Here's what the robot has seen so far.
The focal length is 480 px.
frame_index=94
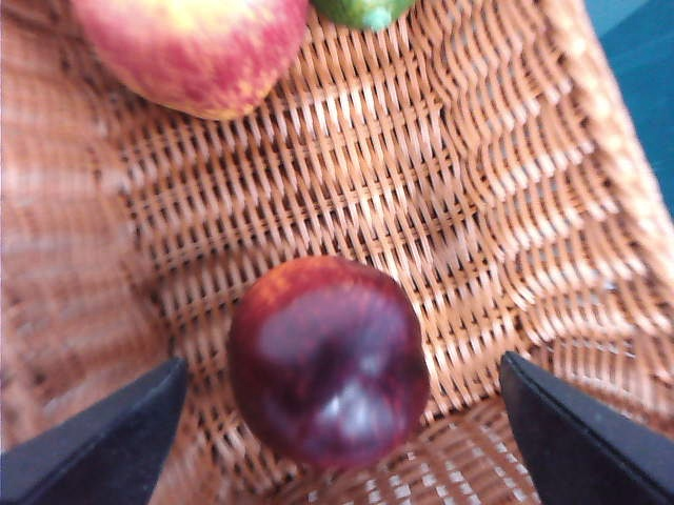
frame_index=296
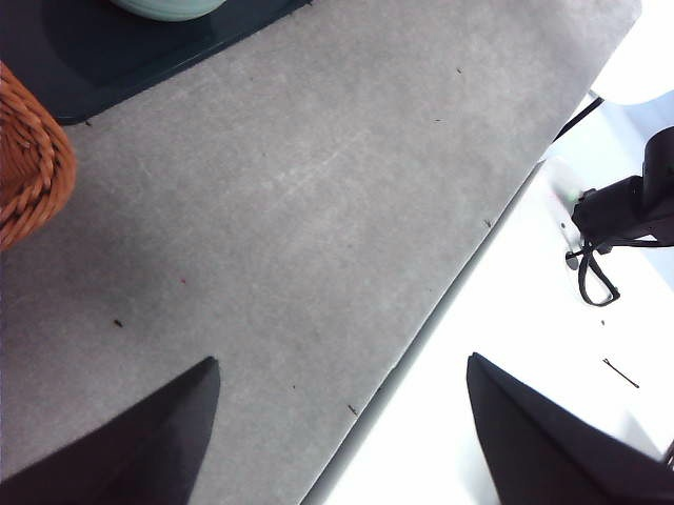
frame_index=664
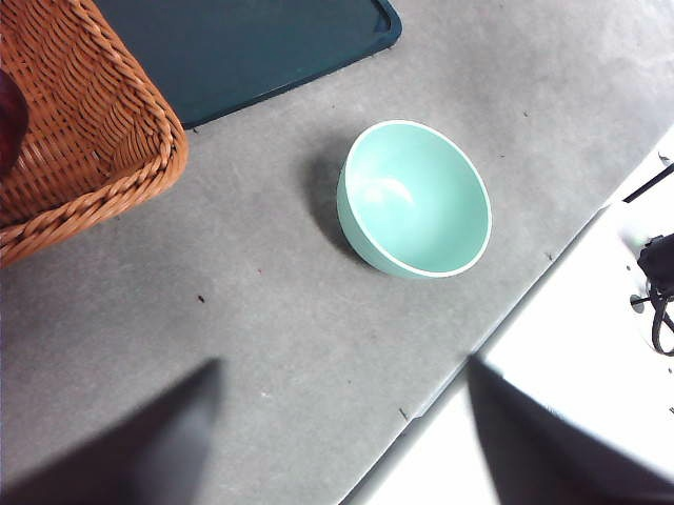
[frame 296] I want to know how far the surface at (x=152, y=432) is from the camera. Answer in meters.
0.087 m.
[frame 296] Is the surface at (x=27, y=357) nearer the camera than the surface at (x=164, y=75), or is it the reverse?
The surface at (x=27, y=357).
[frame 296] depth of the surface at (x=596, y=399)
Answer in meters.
0.451 m.
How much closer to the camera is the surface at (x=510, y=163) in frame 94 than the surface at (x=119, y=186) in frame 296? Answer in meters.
0.115 m.
